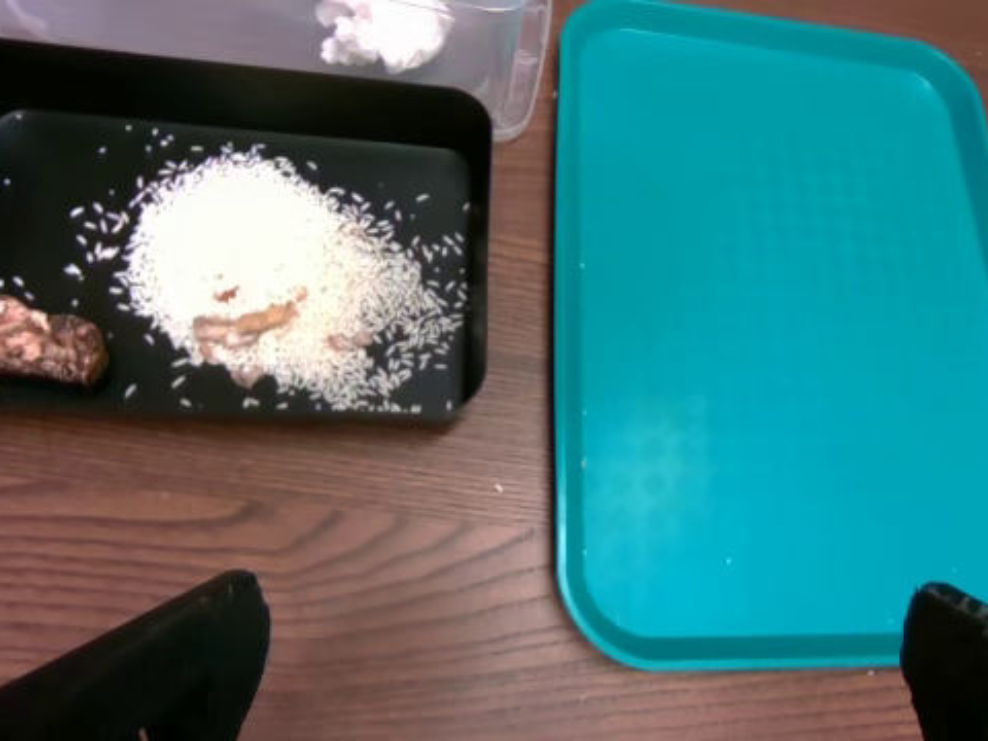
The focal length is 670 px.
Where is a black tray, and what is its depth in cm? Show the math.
Location: (40, 103)
Opposite edges: (201, 412), (211, 64)
Span in pixels = sqrt((211 - 201)^2 + (412 - 64)^2) = 348 px
Actual span ≈ 17.7 cm
Distance = focal length * actual span / span in pixels = 670 * 17.7 / 348 = 34.1 cm
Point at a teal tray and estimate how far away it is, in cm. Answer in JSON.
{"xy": [814, 455], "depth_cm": 37.4}
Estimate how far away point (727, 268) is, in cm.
40.4
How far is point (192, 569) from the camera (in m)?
0.297
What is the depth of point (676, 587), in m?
0.335
